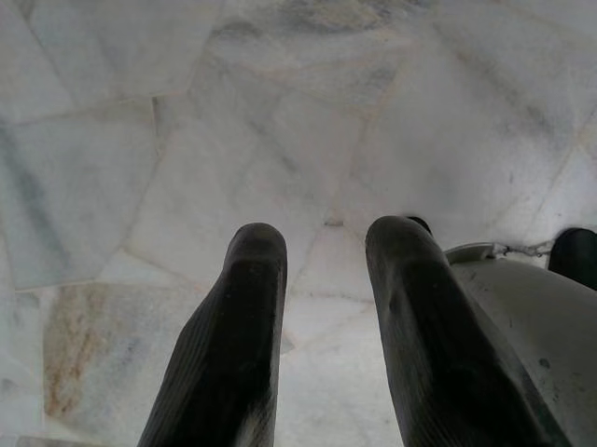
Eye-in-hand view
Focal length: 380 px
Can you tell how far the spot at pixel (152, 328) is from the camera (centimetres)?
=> 69.5
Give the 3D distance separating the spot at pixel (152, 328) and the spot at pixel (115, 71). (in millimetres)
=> 471
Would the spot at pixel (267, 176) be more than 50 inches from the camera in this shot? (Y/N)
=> N
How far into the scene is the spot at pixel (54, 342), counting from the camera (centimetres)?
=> 72.6
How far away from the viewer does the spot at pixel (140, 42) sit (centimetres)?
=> 67.3
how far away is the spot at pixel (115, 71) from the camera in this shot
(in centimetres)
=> 68.3
